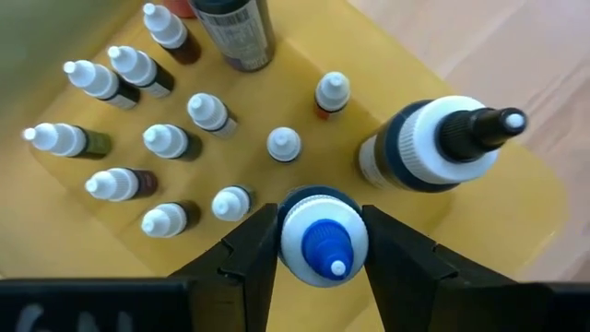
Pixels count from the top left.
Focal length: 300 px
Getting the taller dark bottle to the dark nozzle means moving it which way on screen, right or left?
right
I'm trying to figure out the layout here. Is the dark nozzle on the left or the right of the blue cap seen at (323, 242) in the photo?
right
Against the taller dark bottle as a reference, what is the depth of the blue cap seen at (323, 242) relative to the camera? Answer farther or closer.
closer
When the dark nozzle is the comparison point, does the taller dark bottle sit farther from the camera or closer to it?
farther
